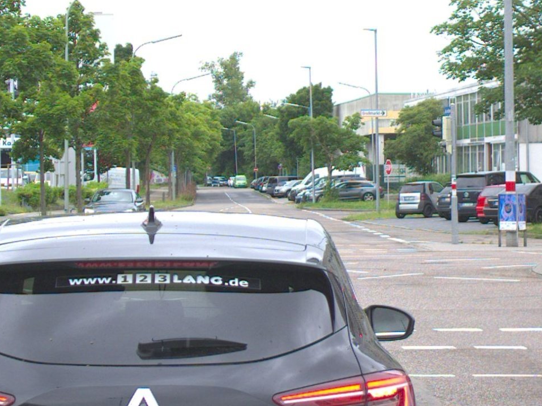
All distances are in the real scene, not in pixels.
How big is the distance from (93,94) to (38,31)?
14.8 metres

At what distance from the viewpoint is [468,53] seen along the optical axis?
5978cm

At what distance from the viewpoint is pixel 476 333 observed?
20268 mm

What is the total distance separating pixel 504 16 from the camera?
5689cm

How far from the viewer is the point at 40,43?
54751mm

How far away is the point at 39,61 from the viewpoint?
179 ft

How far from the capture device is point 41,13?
57.9m

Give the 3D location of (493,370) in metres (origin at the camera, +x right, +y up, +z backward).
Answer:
(1.91, -1.43, -16.65)

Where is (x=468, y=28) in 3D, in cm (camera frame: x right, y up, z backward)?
(590, 519, -5810)

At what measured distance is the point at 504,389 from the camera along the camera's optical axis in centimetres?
1508

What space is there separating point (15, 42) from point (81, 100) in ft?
42.6

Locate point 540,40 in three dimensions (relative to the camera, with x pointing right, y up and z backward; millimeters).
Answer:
(8016, 4807, -57830)

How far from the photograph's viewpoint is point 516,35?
57.5m

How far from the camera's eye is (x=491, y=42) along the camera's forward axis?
5994 cm

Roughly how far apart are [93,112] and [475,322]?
4995 centimetres

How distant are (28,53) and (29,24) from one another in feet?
5.00
